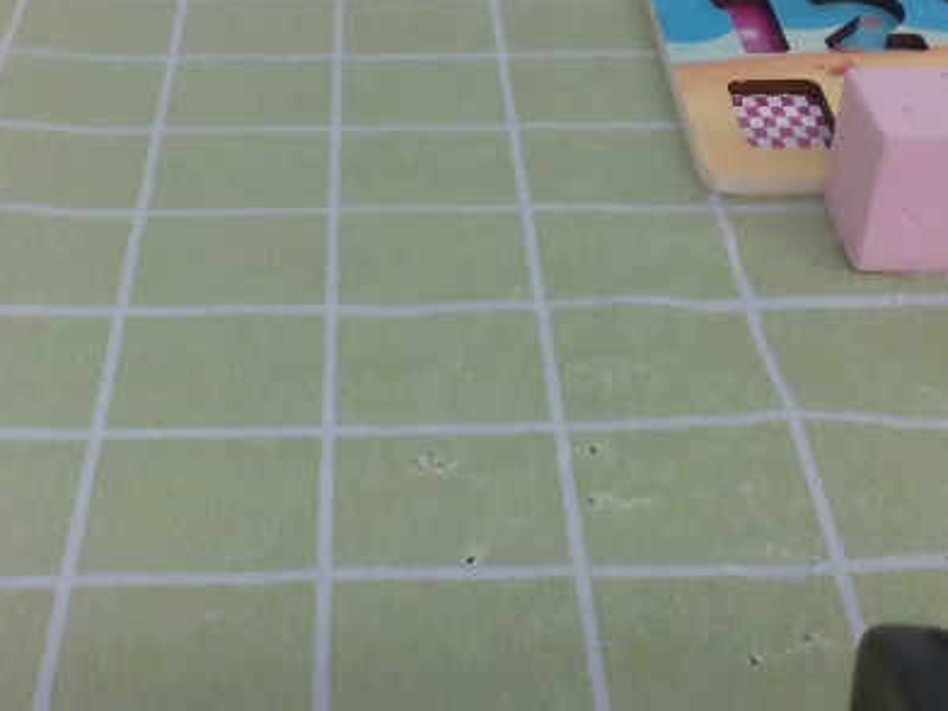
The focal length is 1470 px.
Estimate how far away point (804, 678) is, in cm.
25.9
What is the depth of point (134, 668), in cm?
25.8
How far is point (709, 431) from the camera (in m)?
0.307
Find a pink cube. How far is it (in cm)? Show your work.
Position in the image: (934, 151)
Edge pixels: (932, 68), (932, 269)
Size in pixels = 269 - 68 = 201 px
Physical size ≈ 4.7 cm
Depth = focal length * physical size / size in pixels = 1470 * 4.7 / 201 = 34.4 cm
